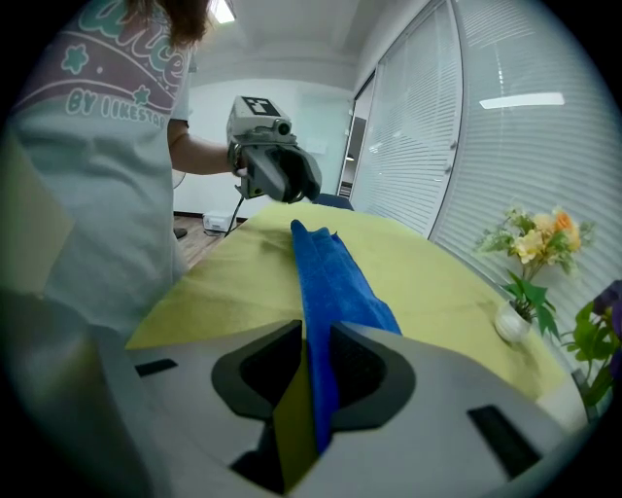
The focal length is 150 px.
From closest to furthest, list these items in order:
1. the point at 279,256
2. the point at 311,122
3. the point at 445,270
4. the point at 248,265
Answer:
the point at 248,265, the point at 279,256, the point at 445,270, the point at 311,122

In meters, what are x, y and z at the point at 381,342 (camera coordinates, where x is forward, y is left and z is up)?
(0.066, -0.036, -0.049)

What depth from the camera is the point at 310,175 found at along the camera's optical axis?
0.17 metres

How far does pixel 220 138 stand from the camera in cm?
174.9

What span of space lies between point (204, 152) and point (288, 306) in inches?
13.14

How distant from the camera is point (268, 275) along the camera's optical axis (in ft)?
0.52

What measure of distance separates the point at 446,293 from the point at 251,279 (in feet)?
0.94

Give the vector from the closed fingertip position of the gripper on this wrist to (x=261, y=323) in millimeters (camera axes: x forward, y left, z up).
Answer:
(-2, 34, -5)

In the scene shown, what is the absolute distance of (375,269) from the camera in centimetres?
21.5

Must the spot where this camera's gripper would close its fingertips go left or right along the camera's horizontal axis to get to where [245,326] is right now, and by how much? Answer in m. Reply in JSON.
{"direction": "left", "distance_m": 0.045}

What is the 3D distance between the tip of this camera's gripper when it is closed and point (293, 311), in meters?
0.02

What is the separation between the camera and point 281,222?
1.129 feet

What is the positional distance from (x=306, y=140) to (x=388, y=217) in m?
1.93

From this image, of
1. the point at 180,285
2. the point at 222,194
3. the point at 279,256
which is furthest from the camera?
the point at 222,194

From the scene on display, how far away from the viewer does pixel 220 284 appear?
0.13 m

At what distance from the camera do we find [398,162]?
69.2cm

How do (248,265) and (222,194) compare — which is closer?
(248,265)

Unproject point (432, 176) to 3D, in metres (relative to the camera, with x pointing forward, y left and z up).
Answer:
(0.455, -0.482, 0.295)

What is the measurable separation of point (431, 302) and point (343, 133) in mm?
2559

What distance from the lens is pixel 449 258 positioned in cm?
34.2

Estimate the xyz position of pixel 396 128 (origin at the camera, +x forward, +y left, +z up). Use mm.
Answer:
(703, -529, 774)

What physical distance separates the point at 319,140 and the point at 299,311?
2.48 metres

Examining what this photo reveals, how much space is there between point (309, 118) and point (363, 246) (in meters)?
2.46

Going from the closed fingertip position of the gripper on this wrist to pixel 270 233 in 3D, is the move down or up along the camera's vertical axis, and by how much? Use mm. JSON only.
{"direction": "up", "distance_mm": 83}

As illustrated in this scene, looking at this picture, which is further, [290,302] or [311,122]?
[311,122]

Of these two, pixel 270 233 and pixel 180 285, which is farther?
pixel 270 233

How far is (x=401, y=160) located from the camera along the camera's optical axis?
0.66 meters
